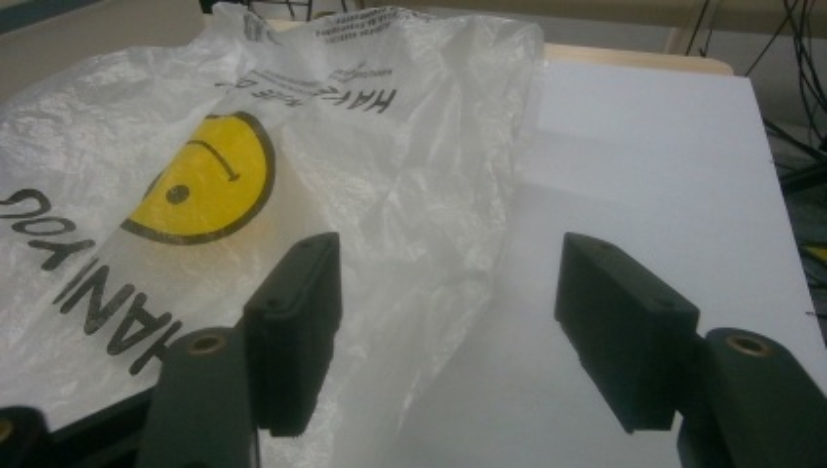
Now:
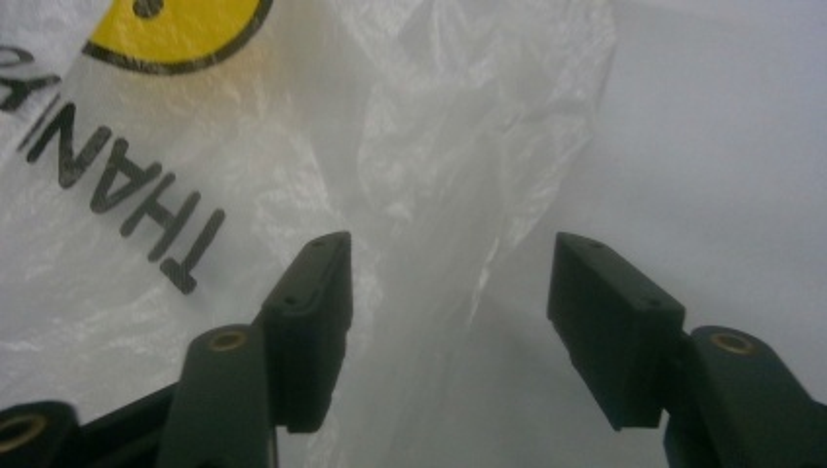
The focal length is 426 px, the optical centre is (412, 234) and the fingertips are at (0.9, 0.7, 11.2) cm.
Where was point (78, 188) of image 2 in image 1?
[99, 333]
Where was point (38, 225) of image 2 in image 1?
[58, 365]
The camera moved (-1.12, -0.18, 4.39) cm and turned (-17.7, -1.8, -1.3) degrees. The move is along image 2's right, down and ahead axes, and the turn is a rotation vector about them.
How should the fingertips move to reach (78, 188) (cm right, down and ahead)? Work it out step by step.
In image 1: (99, 333)
Lens distortion: small
Corrected for the turn = (99, 333) rotated by (17.7, 1.8, 1.3) degrees = (125, 192)
Parallax in x = 125 - 78 = 47 px
Pixels from centre = 125 - 412 = -287 px
Depth = (focal length × move right - pixels from centre × move ahead) / parallax = (426 × (-1.12) - (-287) × 4.39) / 47 = (-477.12 - (-1259.93)) / 47 = 782.81 / 47 = 16.7 cm
Right of the camera = (x - centre x) × depth / focal length = (78 - 412) × 16.7 / 426 = -13.1 cm
Down from the camera = (y - centre y) × depth / focal length = (188 - 234) × 16.7 / 426 = -1.8 cm
From the fingertips = (right, down, depth) - fingertips = (-13.1, -1.8, 16.7) - (0.9, 0.7, 11.2) = (-14.0, -2.5, 5.5) cm
If I closed now, would that point be between the fingertips? no
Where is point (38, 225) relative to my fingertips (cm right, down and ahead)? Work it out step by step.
In image 1: (58, 365)
Lens distortion: small
Corrected for the turn = (58, 365) rotated by (17.7, 1.8, 1.3) degrees = (93, 221)
Parallax in x = 93 - 38 = 55 px
Pixels from centre = 93 - 412 = -319 px
Depth = (focal length × move right - pixels from centre × move ahead) / parallax = (426 × (-1.12) - (-319) × 4.39) / 55 = (-477.12 - (-1400.41)) / 55 = 923.29 / 55 = 16.8 cm
Right of the camera ≈ -15.0 cm
Down from the camera ≈ -0.4 cm
From the fingertips = (right, down, depth) - fingertips = (-15.0, -0.4, 16.8) - (0.9, 0.7, 11.2) = (-15.9, -1.1, 5.6) cm
If I closed now, would that point be between the fingertips? no
